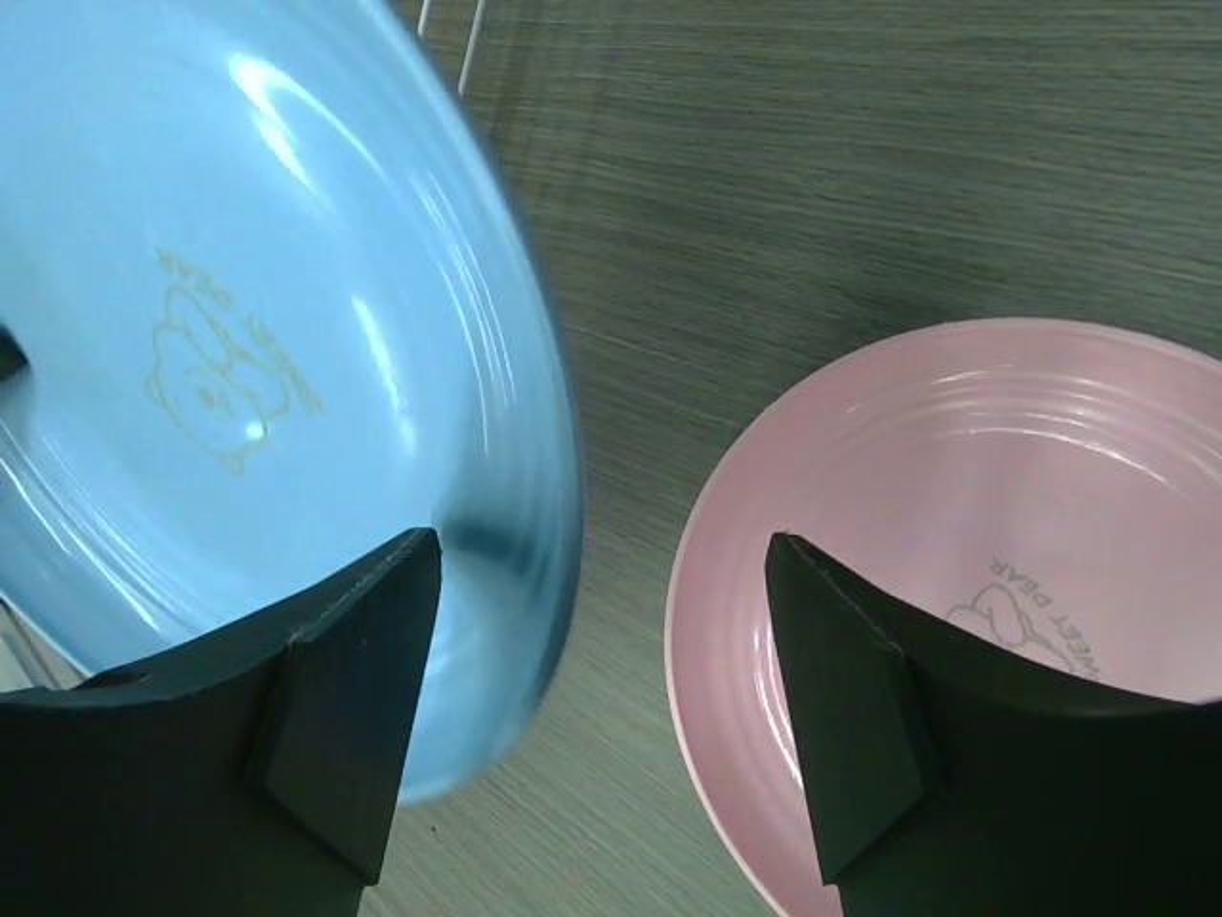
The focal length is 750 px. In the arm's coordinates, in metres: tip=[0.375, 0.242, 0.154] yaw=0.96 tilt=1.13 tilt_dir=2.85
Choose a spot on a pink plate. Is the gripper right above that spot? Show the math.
Pink plate: pixel (1016, 472)
Spot straight below the gripper: (599, 547)
Error right in the picture ≈ 0.063 m
Error up in the picture ≈ 0.026 m
Picture right, in the arm's axes = (cos(yaw), sin(yaw)) = (cos(0.96), sin(0.96)) = (0.574, 0.819)
Picture up, in the arm's axes = (-sin(yaw), cos(yaw)) = (-0.819, 0.574)
Move = error right * picture right + error up * picture up = 0.063 * (0.574, 0.819) + 0.026 * (-0.819, 0.574) = (0.015, 0.067) m
Target = tip + move = (0.375, 0.242) + (0.015, 0.067) = (0.390, 0.309) m
Length of the move = sqrt(0.015^2 + 0.067^2) = 0.069 m
Lined up (within 0.02 m)? 0.069 >= 0.02, so no
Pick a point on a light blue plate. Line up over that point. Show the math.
Light blue plate: pixel (273, 306)
Spot straight below the gripper: (599, 547)
Error right in the picture ≈ -0.044 m
Error up in the picture ≈ 0.045 m
Picture right, in the arm's axes = (cos(yaw), sin(yaw)) = (cos(0.96), sin(0.96)) = (0.574, 0.819)
Picture up, in the arm's axes = (-sin(yaw), cos(yaw)) = (-0.819, 0.574)
Move = error right * picture right + error up * picture up = -0.044 * (0.574, 0.819) + 0.045 * (-0.819, 0.574) = (-0.062, -0.010) m
Target = tip + move = (0.375, 0.242) + (-0.062, -0.010) = (0.313, 0.232) m
Length of the move = sqrt((-0.062)^2 + (-0.010)^2) = 0.063 m
Already lined up (within 0.02 m)? 0.063 >= 0.02, so no
